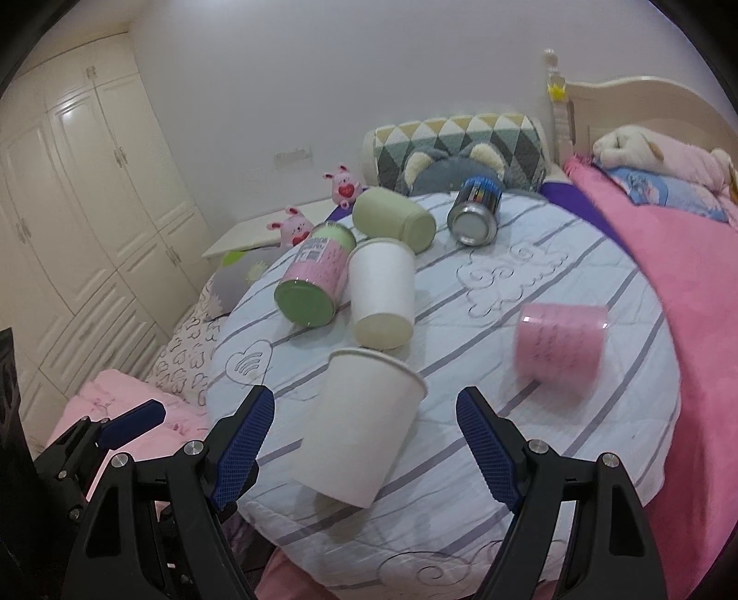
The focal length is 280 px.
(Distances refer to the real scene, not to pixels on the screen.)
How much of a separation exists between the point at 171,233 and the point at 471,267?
76.48 inches

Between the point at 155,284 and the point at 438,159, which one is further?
the point at 155,284

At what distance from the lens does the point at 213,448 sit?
7.3 cm

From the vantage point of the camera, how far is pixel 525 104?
773 millimetres

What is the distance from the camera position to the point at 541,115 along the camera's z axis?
779mm

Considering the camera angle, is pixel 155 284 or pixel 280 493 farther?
pixel 155 284

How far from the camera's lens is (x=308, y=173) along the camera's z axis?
4.412ft

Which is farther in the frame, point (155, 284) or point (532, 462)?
point (155, 284)

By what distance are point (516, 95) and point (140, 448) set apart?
5.423 ft

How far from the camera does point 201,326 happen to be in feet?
4.01

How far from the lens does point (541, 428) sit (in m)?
0.16

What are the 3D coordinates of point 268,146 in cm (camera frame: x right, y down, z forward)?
(-51.5, -91.0, 126.7)

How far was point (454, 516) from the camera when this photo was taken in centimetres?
13.6

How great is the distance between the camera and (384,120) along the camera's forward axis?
1.03m

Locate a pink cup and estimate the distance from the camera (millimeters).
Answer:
(561,344), 150 millimeters

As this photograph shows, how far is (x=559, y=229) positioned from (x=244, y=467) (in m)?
0.42

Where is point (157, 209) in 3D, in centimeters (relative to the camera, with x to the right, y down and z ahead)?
(-135.3, -70.1, 139.8)

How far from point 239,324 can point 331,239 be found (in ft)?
0.54
